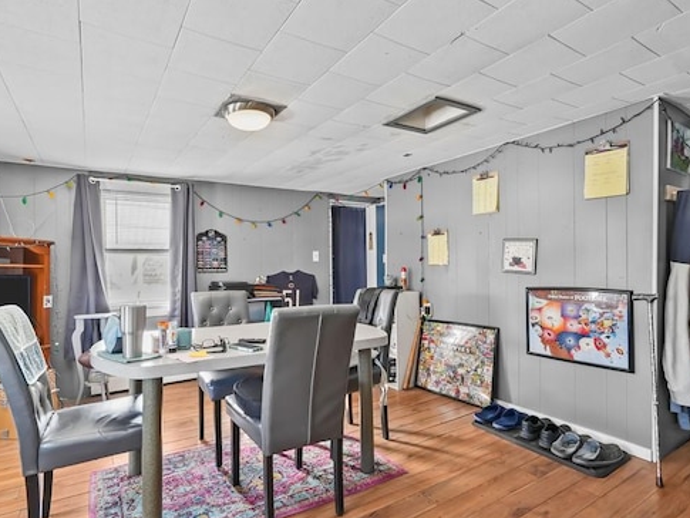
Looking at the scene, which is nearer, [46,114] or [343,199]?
[46,114]

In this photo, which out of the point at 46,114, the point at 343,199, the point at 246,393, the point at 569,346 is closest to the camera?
the point at 246,393

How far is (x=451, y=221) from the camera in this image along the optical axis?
3912mm

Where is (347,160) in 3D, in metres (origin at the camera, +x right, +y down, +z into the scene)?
(0.02, -0.92, 3.83)

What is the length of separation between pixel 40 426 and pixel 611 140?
142 inches

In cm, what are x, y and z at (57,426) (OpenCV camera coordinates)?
(-130, 76, 177)

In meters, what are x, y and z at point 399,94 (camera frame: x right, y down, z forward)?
(0.31, -0.95, 2.41)

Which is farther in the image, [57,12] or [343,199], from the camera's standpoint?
[343,199]

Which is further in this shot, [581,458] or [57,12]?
[581,458]

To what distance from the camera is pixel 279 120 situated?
2.74 meters

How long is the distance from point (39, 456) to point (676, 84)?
12.1ft

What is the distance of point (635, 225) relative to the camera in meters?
2.70

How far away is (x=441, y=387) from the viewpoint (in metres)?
3.79

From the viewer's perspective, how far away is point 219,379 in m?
2.55

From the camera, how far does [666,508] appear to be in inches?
83.4

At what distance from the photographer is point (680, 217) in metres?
2.66

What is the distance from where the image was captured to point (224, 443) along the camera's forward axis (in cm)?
277

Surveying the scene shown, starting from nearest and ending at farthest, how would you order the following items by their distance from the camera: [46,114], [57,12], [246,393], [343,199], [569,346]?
[57,12] → [246,393] → [46,114] → [569,346] → [343,199]

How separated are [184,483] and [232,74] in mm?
2240

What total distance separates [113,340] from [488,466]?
2263 millimetres

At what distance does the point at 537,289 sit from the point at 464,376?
3.26 feet

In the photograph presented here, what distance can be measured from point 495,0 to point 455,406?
3.00 m

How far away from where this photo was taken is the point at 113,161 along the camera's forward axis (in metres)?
3.61
